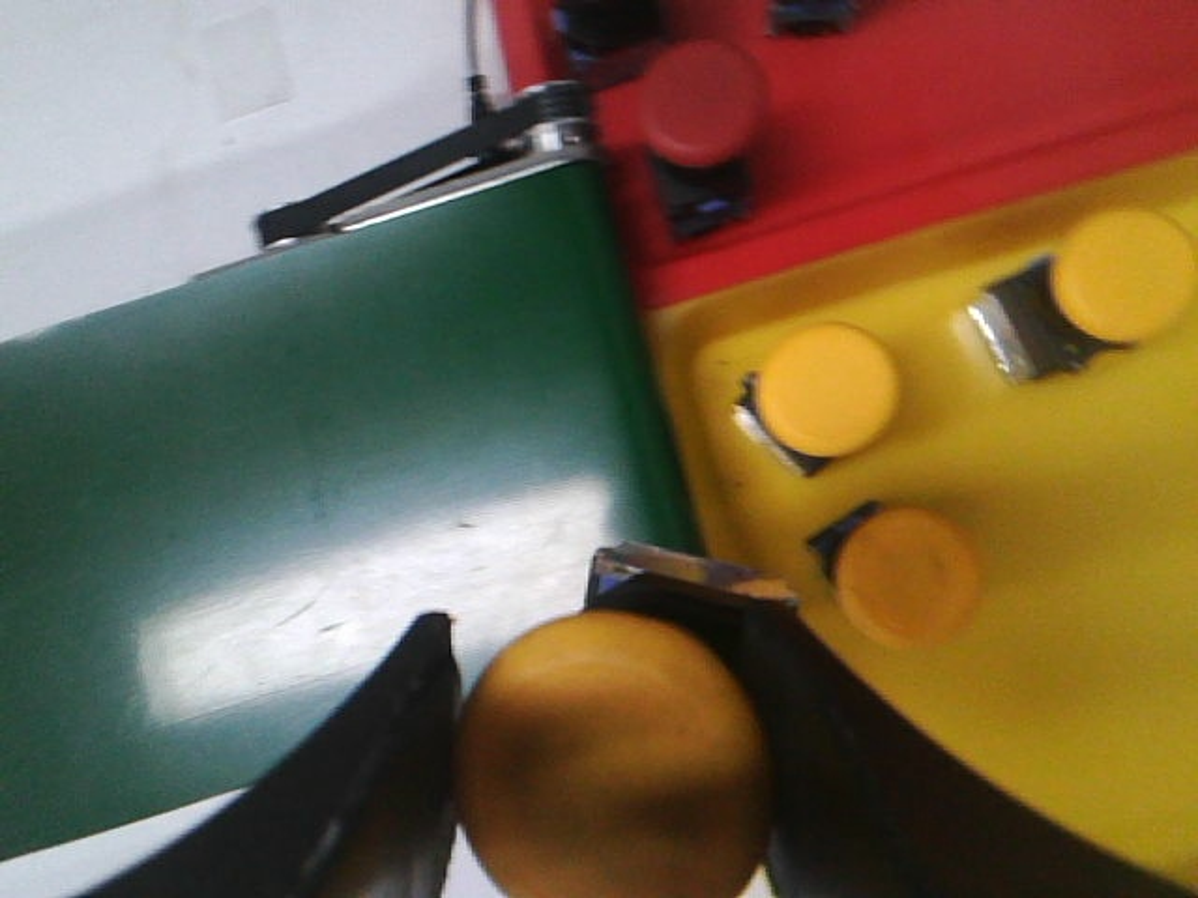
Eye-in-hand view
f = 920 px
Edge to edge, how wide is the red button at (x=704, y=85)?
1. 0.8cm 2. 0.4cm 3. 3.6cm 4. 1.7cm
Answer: 3. 3.6cm
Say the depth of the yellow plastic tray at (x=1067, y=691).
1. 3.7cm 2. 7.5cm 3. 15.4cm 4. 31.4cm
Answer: 4. 31.4cm
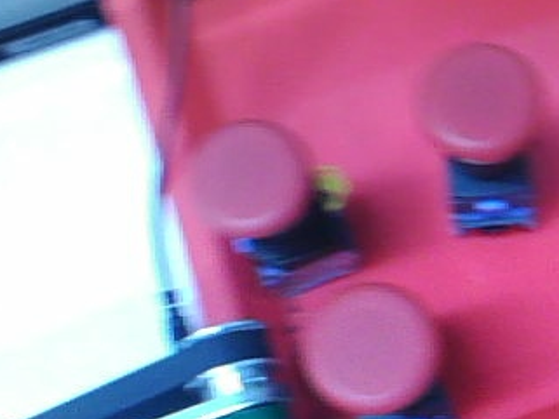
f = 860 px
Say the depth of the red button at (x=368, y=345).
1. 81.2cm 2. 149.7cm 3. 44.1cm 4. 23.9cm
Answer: 4. 23.9cm
